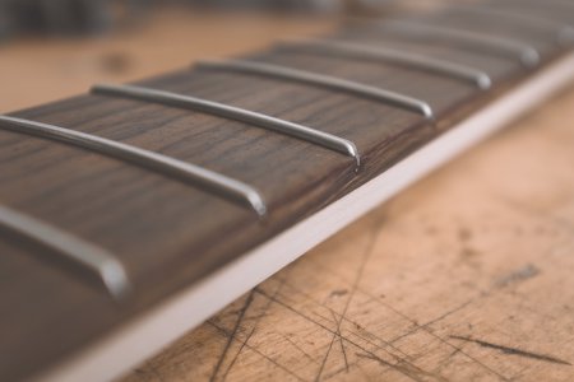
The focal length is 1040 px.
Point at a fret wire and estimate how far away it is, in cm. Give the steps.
Position in the image: (234, 115)
Opposite edges: (93, 87), (356, 148)
Size in pixels = sqrt((356 - 93)^2 + (148 - 87)^2) = 270 px
True size ≈ 4.7 cm
Depth = focal length * true size / size in pixels = 1040 * 4.7 / 270 = 18.1 cm
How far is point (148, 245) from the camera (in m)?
0.14
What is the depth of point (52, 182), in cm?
15.5
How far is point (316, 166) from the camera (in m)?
0.16
